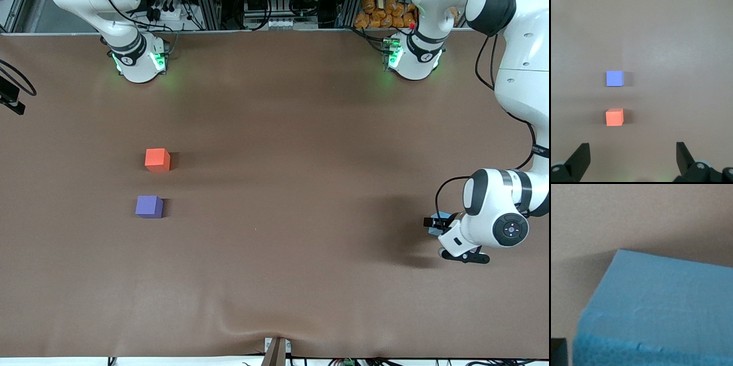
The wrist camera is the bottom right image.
> How far away from the viewer does the blue block at pixel (x=661, y=356) sit, in cm? Number only.
11.2
> Depth to the spot at (x=686, y=266), please. In cm, please. Number only.
15.2
> How far is the spot at (x=678, y=220) located from the blue block at pixel (x=661, y=356), in cm? Number only.
6.1
